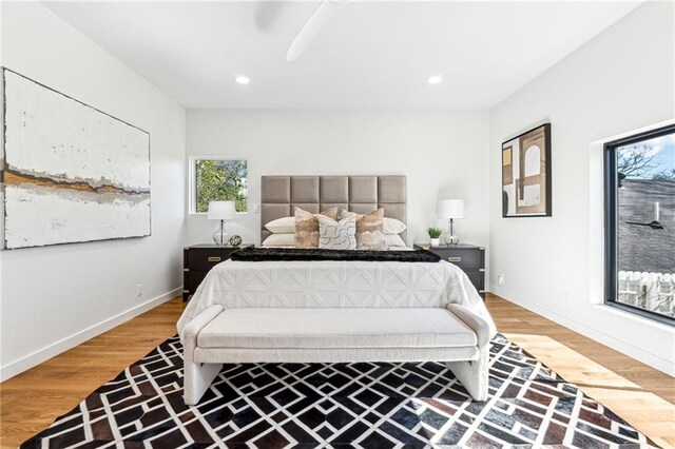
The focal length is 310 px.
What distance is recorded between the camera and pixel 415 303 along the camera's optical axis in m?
2.31

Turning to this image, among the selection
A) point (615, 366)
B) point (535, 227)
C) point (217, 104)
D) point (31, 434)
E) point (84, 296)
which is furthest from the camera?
point (217, 104)

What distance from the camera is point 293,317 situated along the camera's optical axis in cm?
201

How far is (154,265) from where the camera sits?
3740 mm

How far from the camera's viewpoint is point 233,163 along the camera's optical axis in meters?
4.56

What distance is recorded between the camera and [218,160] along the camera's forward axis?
4.58 m

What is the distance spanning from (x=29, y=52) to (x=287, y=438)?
3107 mm

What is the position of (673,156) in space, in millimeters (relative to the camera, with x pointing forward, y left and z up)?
(2273, -2456, 497)

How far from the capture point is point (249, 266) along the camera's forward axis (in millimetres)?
2369

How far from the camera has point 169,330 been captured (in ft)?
9.73

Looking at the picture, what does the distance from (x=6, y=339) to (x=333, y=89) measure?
363 centimetres

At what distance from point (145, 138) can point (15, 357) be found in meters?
2.34

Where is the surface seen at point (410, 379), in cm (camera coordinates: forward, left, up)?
(206, -48, -103)

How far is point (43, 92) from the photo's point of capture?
90.6 inches

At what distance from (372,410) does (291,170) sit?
3409 millimetres

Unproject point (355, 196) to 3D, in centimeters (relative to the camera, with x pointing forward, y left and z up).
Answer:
(435, -26, 39)

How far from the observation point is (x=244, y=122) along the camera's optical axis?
4.48 meters

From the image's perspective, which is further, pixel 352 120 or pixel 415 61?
pixel 352 120

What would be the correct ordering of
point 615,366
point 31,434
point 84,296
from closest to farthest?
1. point 31,434
2. point 615,366
3. point 84,296

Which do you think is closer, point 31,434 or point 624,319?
point 31,434

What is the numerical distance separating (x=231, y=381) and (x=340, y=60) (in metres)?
2.92

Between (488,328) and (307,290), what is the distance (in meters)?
1.21
